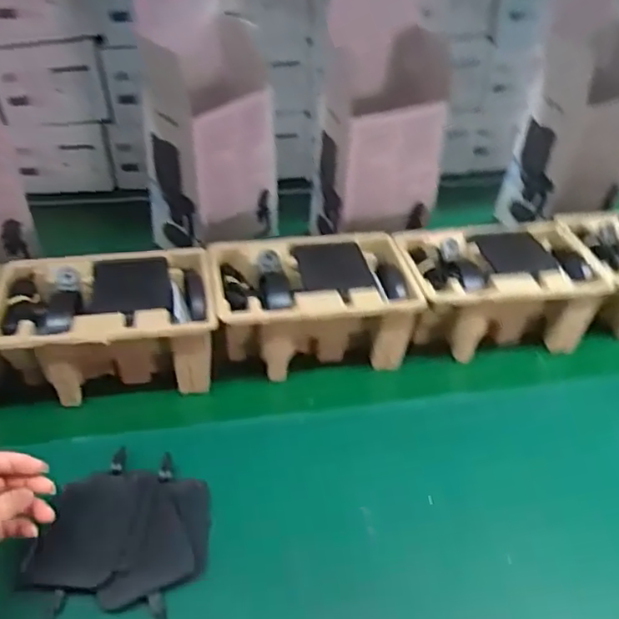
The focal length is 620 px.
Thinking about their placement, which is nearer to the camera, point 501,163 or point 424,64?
point 424,64

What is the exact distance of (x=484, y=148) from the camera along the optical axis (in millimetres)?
1106

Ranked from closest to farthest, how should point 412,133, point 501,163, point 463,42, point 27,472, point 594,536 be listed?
point 27,472, point 594,536, point 412,133, point 463,42, point 501,163

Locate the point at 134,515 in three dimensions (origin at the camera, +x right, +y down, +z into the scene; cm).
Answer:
(-15.4, 18.2, 54.4)

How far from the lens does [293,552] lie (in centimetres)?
76.3

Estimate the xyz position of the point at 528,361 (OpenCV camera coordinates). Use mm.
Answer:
(259, 62, 729)

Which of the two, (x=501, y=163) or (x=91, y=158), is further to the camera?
(x=501, y=163)

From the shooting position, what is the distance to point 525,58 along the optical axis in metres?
0.975

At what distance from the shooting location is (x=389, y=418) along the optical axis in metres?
0.691

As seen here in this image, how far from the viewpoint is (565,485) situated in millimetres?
697

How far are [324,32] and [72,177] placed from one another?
46.4 cm

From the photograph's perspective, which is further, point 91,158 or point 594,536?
point 91,158

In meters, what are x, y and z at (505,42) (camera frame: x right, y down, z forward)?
(0.310, -0.422, 0.974)

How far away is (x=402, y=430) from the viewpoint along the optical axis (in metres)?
0.701

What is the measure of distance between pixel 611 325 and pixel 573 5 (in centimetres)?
49.2

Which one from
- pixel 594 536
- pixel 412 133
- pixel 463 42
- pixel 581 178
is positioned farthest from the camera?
pixel 463 42

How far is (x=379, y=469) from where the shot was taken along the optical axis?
72.4cm

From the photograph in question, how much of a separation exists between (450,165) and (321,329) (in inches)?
23.13

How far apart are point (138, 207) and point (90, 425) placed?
482mm

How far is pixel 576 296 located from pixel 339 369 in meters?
0.279

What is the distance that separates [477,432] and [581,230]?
0.962ft

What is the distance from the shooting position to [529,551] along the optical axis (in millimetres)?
709

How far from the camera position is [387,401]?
27.10 inches
